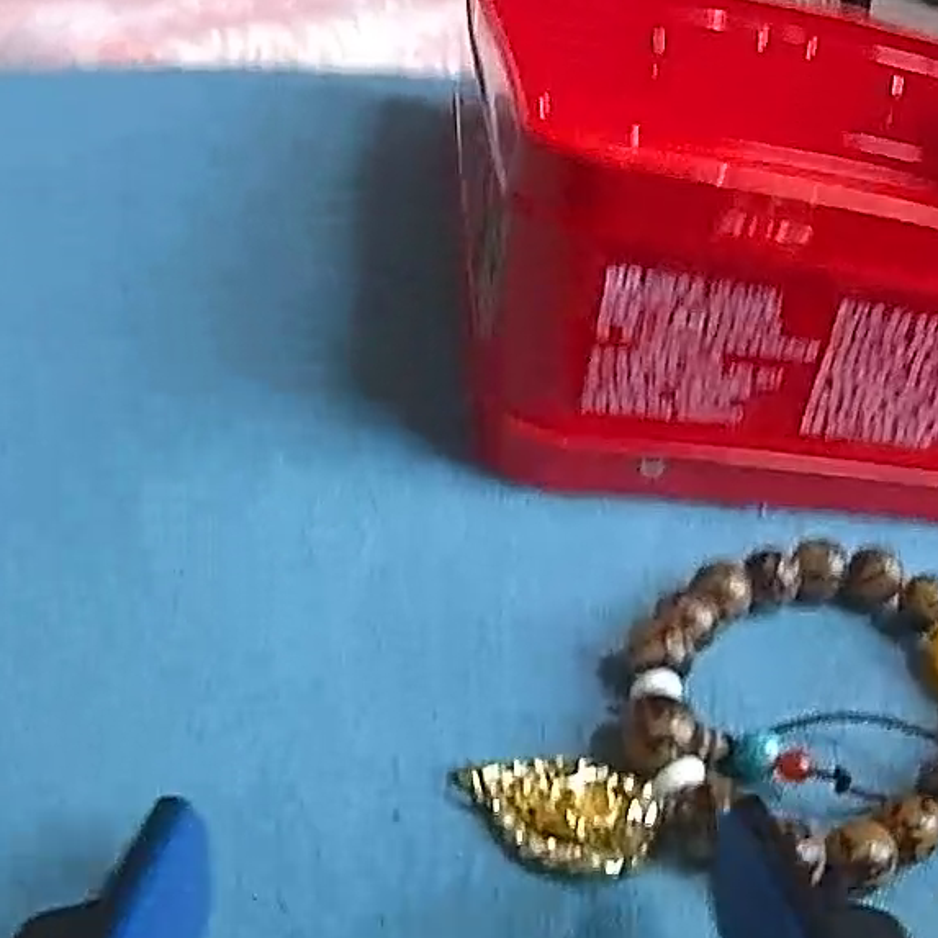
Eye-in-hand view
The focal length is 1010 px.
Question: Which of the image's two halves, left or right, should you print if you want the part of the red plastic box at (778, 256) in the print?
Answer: right

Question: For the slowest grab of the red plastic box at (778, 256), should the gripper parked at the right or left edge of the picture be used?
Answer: left

